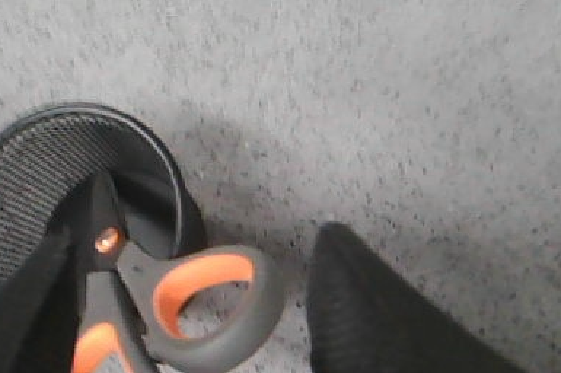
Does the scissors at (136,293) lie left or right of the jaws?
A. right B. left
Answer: B. left
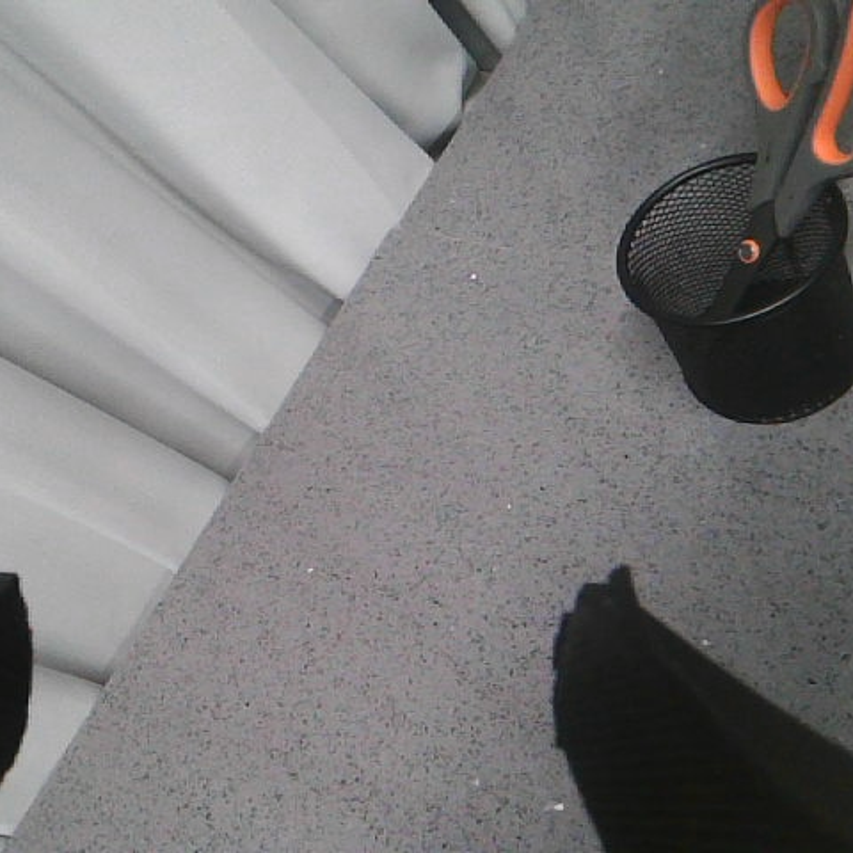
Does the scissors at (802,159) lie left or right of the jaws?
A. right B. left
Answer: A. right
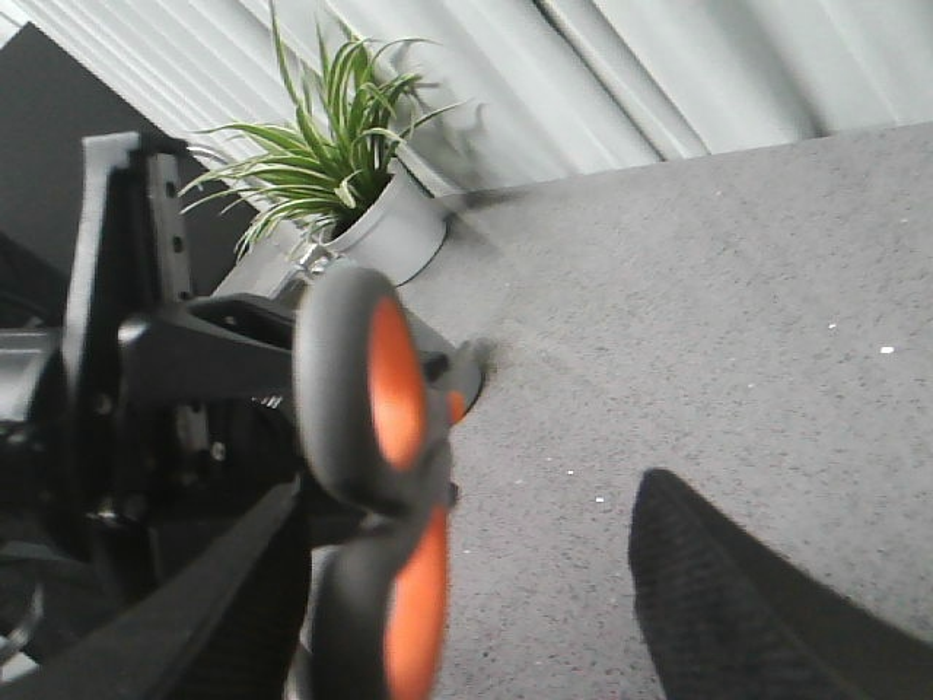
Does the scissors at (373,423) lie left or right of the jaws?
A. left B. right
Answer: A. left
